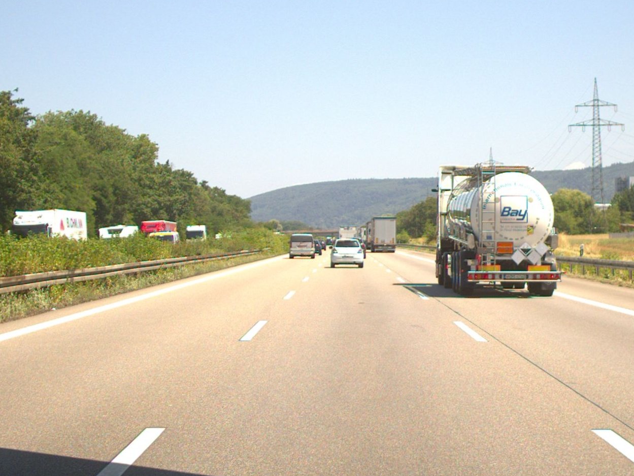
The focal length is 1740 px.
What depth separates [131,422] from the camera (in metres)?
14.2

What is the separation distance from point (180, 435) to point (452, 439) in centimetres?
205

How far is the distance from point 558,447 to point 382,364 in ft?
26.1

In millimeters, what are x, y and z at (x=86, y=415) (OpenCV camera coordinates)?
(-1939, 1482, 14684)

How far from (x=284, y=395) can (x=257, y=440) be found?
3960mm

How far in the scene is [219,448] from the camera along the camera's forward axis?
12.4 meters

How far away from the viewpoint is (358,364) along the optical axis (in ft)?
67.4

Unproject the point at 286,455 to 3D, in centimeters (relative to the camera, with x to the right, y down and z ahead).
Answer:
(-22, 150, 1202)

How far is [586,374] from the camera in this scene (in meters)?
19.1

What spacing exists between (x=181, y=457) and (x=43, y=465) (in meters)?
1.00

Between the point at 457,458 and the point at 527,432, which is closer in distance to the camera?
the point at 457,458

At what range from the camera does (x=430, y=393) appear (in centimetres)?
1683

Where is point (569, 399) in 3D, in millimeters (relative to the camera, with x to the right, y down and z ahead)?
(2360, 1497, 16189)

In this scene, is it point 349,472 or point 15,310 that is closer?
point 349,472

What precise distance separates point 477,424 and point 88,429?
10.3ft

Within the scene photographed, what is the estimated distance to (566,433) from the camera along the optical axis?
1366 centimetres

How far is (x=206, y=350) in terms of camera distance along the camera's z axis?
2282 cm

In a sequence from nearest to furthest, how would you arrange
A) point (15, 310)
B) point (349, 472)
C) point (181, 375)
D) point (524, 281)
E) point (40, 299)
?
point (349, 472)
point (181, 375)
point (15, 310)
point (40, 299)
point (524, 281)

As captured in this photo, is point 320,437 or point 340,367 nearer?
point 320,437

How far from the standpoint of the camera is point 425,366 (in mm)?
19907

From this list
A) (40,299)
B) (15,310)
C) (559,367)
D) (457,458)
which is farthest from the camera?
(40,299)

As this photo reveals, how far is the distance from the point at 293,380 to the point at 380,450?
5798 millimetres

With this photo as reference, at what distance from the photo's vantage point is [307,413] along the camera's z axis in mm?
14886
